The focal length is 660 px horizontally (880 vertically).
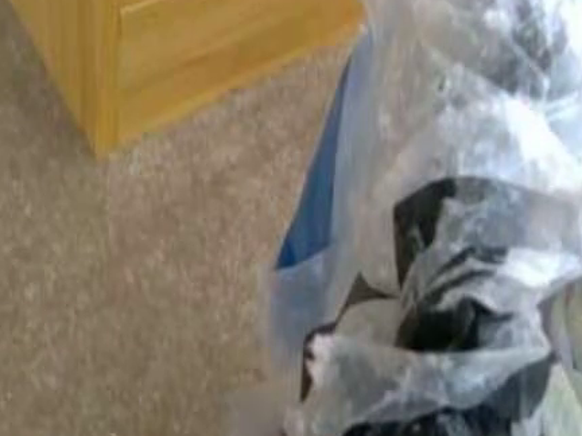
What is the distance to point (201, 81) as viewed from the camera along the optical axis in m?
0.48

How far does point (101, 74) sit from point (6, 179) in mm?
85

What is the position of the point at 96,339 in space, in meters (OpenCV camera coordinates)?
(-0.119, 0.057, 0.405)

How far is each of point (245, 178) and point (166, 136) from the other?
0.06 m

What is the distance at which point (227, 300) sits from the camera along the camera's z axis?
436 mm

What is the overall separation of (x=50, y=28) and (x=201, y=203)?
13.3 cm

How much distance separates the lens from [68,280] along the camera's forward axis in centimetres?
42.0

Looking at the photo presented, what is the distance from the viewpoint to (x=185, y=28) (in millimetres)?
449

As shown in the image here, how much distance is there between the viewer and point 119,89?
1.450ft

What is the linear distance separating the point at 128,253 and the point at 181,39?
0.11 m

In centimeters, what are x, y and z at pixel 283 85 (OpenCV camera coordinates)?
(-0.5, -7.7, 52.8)

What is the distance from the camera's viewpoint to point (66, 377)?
39.0 centimetres

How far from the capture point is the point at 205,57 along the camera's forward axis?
0.47 meters

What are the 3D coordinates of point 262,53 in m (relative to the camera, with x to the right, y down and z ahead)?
(-0.021, -0.091, 0.507)

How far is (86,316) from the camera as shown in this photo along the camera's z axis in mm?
411

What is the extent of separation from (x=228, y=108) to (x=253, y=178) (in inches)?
1.95

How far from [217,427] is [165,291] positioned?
7.8cm

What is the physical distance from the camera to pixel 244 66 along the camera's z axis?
0.50 metres
